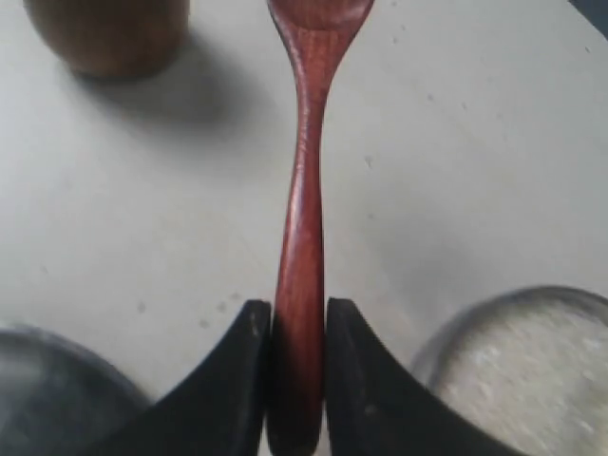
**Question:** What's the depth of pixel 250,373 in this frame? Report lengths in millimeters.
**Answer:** Pixel 250,373 sits 81 millimeters from the camera.

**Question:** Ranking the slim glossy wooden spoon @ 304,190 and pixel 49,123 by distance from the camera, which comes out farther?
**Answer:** Between pixel 49,123 and the slim glossy wooden spoon @ 304,190, the one that lies farther from the camera is pixel 49,123.

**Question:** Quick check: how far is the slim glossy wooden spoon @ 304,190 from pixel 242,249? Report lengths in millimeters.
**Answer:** The distance separating the slim glossy wooden spoon @ 304,190 and pixel 242,249 is roughly 124 millimeters.

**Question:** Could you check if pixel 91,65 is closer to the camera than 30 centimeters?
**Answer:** Yes

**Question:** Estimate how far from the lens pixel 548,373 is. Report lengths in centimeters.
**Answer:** Pixel 548,373 has a depth from the camera of 19.5 centimeters.

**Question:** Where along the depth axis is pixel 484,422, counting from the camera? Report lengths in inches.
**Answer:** From the lens, pixel 484,422 is about 7.1 inches away.

